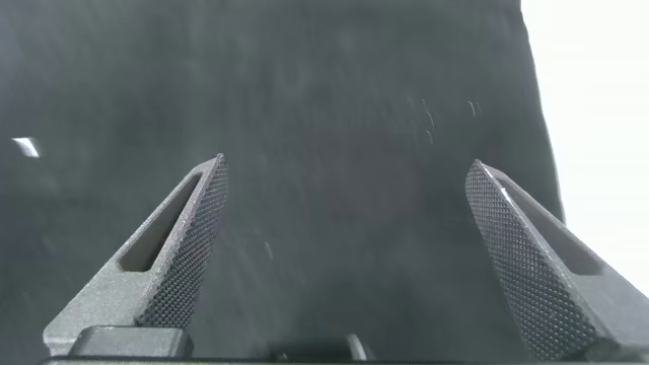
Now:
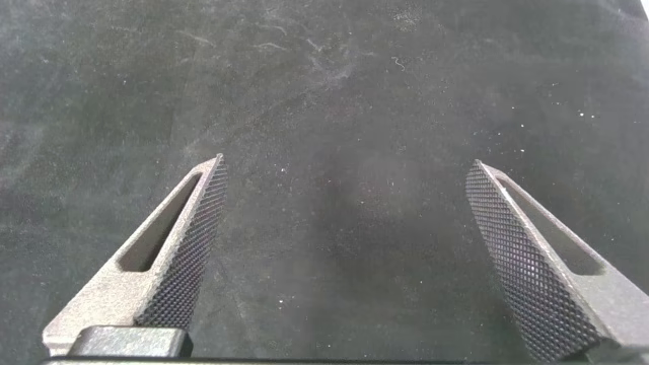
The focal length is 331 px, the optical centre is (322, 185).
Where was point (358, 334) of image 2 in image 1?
[323, 268]
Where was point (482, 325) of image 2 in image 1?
[402, 257]
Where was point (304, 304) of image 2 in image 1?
[287, 253]
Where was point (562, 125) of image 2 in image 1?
[460, 118]
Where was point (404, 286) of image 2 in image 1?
[351, 236]
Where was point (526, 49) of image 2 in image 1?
[438, 61]
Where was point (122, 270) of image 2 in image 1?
on the gripper
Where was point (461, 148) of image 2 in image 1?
[390, 140]
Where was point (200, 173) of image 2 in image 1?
on the gripper
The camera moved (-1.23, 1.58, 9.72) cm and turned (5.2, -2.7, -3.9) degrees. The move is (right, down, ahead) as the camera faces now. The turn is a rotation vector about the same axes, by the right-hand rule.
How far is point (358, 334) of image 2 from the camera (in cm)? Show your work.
Match in image 1: (323, 268)
Lens distortion: small
Corrected for the turn = (323, 268) rotated by (-5.2, 2.7, 3.9) degrees = (332, 301)
Disparity in y = 301 − 334 = -33 px
Pixels from centre = 301 − 185 = 116 px
Depth = (focal length × move down − pixels from centre × move ahead) / disparity = (331 × 1.58 − 116 × 9.72) / (-33) = (522.98 − 1127.52) / (-33) = -604.54 / (-33) = 18.3 cm
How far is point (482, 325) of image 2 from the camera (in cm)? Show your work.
Match in image 1: (402, 257)
Lens distortion: small
Corrected for the turn = (402, 257) rotated by (-5.2, 2.7, 3.9) degrees = (415, 296)
Disparity in x = 415 − 482 = -67 px
Pixels from centre = 415 − 322 = 93 px
Depth = (focal length × move right − pixels from centre × move ahead) / disparity = (331 × (-1.23) − 93 × 9.72) / (-67) = (-407.13 − 903.96) / (-67) = -1311.09 / (-67) = 19.6 cm
